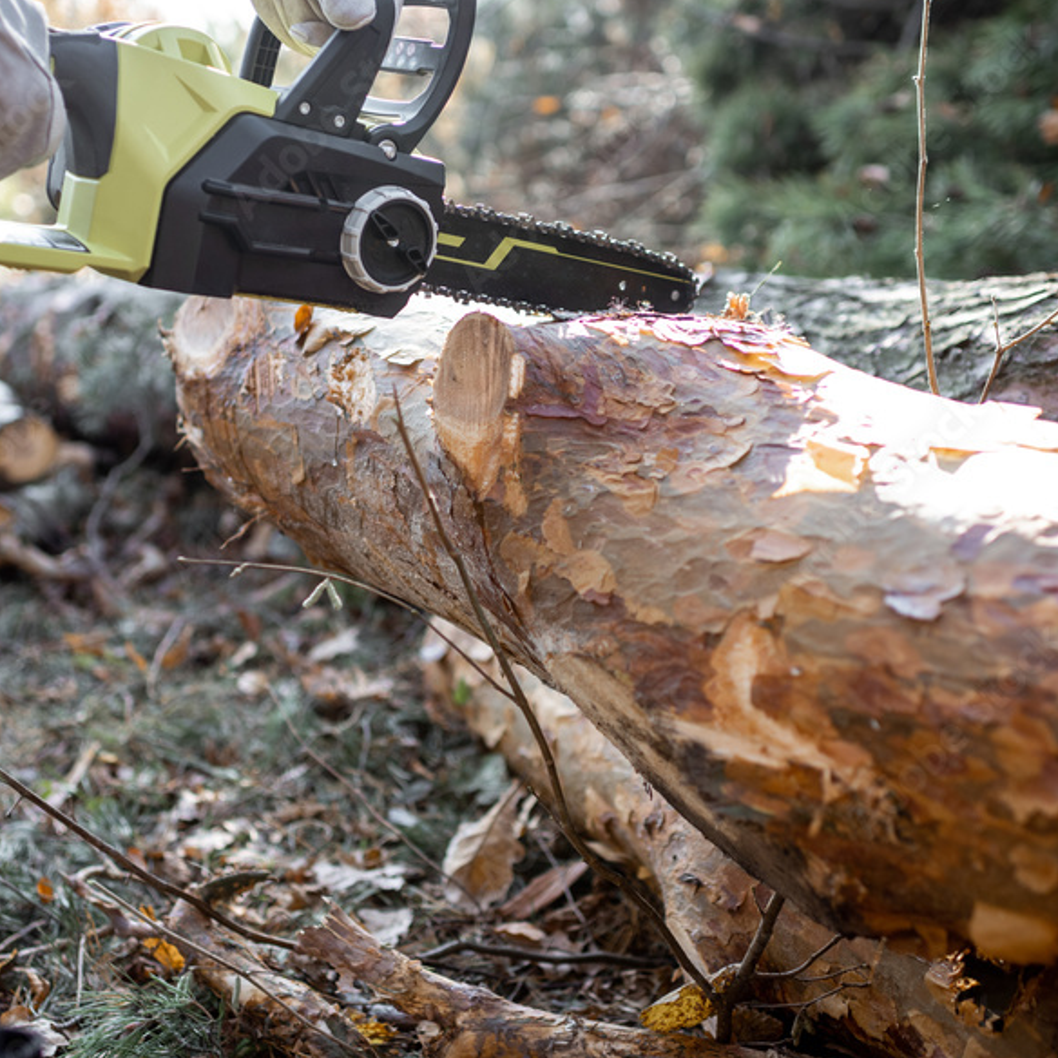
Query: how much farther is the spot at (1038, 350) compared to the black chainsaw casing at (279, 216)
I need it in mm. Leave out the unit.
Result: 235
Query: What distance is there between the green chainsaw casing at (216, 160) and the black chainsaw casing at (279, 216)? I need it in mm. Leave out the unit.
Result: 60
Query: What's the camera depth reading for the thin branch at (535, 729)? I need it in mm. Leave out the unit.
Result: 779
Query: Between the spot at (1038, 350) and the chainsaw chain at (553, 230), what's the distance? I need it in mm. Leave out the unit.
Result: 461
